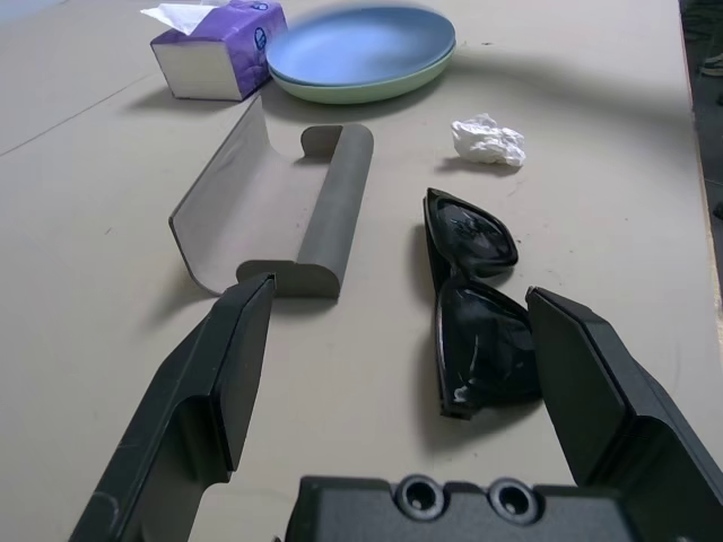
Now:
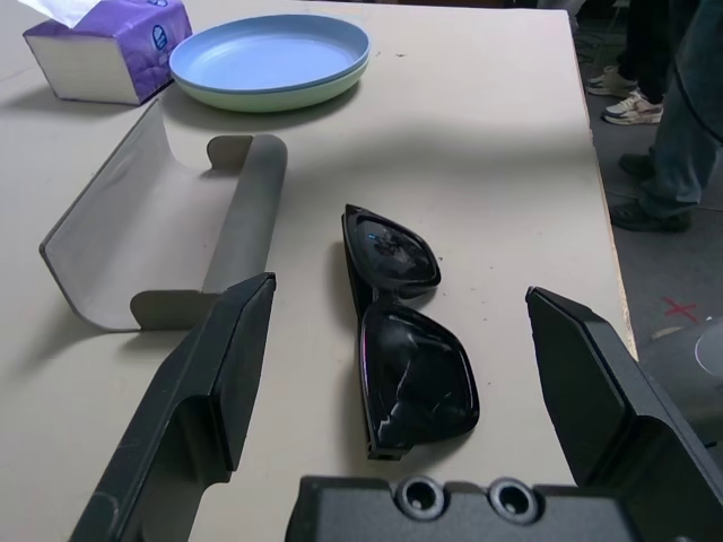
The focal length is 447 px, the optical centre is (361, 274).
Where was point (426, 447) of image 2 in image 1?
[495, 410]
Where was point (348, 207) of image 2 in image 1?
[430, 190]
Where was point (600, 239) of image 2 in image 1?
[693, 225]
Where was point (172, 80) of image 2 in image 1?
[270, 77]
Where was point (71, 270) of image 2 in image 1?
[190, 241]
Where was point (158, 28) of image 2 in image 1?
[259, 30]
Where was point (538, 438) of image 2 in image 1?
hidden
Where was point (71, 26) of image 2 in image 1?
[188, 33]
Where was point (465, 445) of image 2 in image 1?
[536, 411]
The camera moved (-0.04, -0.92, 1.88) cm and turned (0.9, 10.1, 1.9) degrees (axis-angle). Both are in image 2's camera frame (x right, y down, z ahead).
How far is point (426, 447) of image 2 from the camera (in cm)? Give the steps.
In image 1: (495, 410)
Lens distortion: small
With the camera's turn undone = (495, 410) rotated by (-0.9, -10.1, -1.9) degrees = (417, 409)
Shift in y = 409 - 447 = -38 px
Pixels from centre = 409 - 274 = 135 px
Depth = (focal length × move down - pixels from centre × move ahead) / shift = (447 × (-0.92) - 135 × 1.88) / (-38) = (-411.24 - 253.8) / (-38) = -665.04 / (-38) = 17.5 cm
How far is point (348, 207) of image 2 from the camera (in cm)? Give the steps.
In image 1: (430, 190)
Lens distortion: small
With the camera's turn undone = (430, 190) rotated by (-0.9, -10.1, -1.9) degrees = (348, 197)
Shift in y = 197 - 207 = -10 px
Pixels from centre = 197 - 274 = -77 px
Depth = (focal length × move down - pixels from centre × move ahead) / shift = (447 × (-0.92) - (-77) × 1.88) / (-10) = (-411.24 - (-144.76)) / (-10) = -266.48 / (-10) = 26.6 cm
